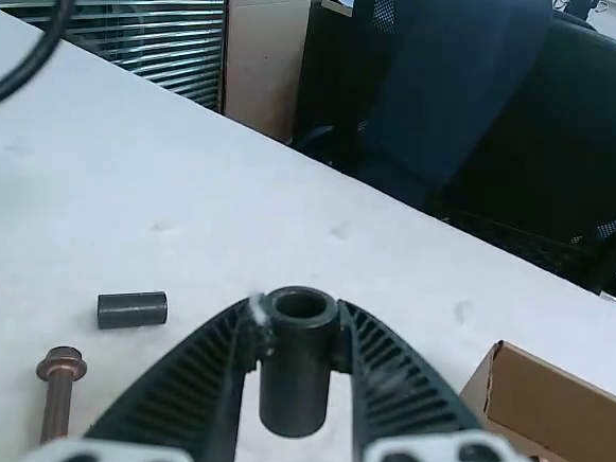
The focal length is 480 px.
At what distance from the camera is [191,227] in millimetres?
380

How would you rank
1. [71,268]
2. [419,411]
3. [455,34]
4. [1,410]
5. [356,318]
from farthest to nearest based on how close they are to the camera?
[455,34] → [71,268] → [1,410] → [356,318] → [419,411]

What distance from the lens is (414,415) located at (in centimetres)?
8.9

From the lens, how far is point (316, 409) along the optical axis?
0.436ft

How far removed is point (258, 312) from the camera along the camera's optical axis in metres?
0.126

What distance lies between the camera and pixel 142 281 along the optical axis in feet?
1.059

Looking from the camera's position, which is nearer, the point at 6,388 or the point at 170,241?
the point at 6,388

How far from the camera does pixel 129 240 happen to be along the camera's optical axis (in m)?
0.351

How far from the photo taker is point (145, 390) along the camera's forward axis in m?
0.095

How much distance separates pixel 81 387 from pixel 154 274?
0.096 metres

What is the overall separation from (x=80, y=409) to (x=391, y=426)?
8.21 inches

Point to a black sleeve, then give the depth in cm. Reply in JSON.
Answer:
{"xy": [297, 358], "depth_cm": 12.2}

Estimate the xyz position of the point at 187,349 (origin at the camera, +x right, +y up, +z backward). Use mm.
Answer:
(-27, -27, -109)

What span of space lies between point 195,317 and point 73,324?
70mm

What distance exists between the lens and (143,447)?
0.265 feet

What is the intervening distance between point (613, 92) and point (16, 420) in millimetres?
670

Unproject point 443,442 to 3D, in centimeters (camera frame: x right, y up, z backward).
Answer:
(2.2, -3.5, -7.8)

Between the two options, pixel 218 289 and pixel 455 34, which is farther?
pixel 455 34
